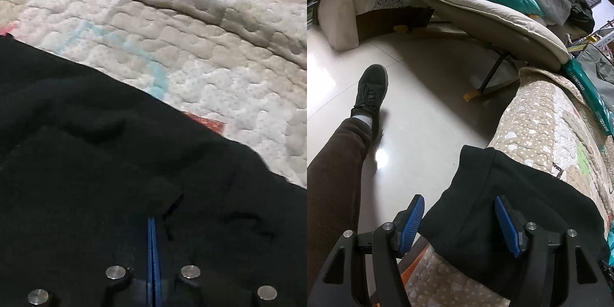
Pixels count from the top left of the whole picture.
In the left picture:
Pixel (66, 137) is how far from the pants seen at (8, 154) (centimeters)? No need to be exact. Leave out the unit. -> 4
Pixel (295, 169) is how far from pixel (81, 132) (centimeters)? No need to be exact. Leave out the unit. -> 15
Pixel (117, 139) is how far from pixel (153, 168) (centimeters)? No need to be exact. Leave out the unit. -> 3
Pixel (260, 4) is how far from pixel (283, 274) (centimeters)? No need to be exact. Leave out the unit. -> 26
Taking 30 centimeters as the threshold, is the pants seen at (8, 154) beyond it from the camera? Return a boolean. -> False
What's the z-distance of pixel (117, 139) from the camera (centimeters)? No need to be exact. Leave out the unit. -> 14
